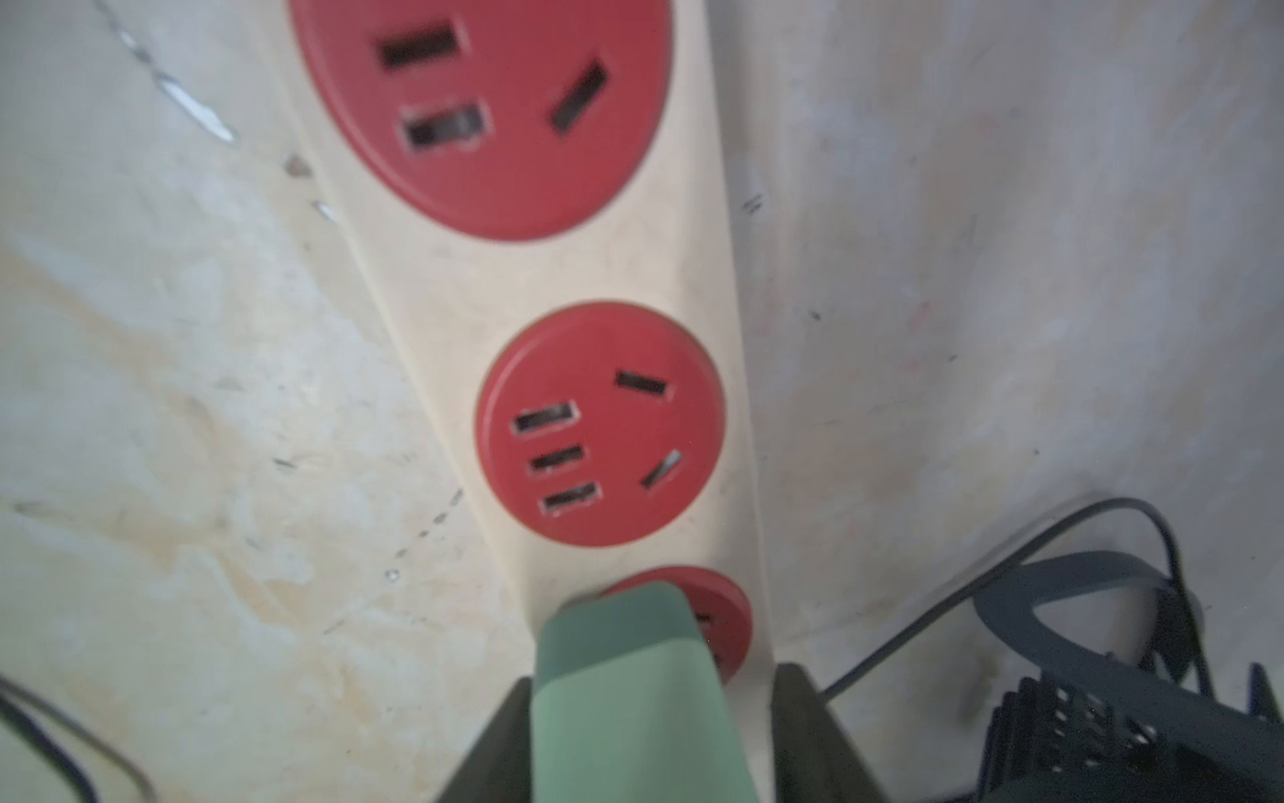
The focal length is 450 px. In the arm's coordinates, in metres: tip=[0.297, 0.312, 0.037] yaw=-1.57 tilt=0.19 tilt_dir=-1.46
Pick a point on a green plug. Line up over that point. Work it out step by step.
Green plug: pixel (626, 694)
Going straight down, the gripper lands at: (620, 588)
Offset right in the image: about -0.006 m
Offset up in the image: about 0.026 m, ignoring height (the point only appears below the landing spot because of the viewpoint)
Image right, in the arm's axes = (cos(yaw), sin(yaw)) = (cos(-1.57), sin(-1.57)) = (0.001, -1.000)
Image up, in the arm's axes = (-sin(yaw), cos(yaw)) = (1.000, 0.001)
Move = offset right * image right + offset up * image up = -0.006 * (0.001, -1.000) + 0.026 * (1.000, 0.001) = (0.026, 0.006) m
Goal = tip + move = (0.297, 0.312) + (0.026, 0.006) = (0.323, 0.318) m
Distance to move = sqrt(0.026^2 + 0.006^2) = 0.027 m
Already lined up (within 0.02 m)? 0.027 >= 0.02, so no
